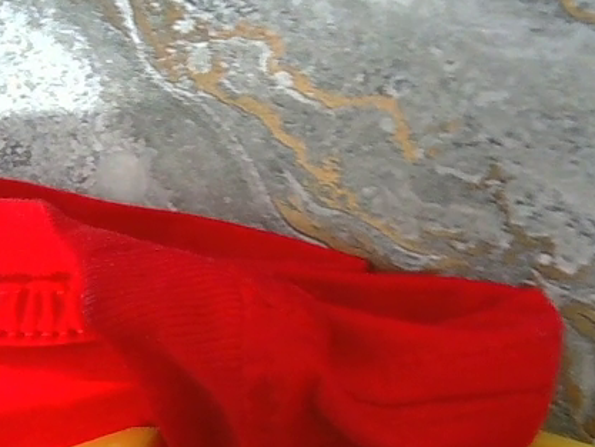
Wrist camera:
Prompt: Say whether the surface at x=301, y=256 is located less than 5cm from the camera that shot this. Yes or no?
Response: no

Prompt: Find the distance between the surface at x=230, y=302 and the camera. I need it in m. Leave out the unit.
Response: 0.079

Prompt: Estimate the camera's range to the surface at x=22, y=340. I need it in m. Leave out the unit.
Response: 0.094

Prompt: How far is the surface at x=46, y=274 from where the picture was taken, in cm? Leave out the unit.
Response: 9.5

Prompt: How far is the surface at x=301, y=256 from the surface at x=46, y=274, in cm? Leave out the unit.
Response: 4.4

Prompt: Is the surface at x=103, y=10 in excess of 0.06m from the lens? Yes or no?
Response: yes

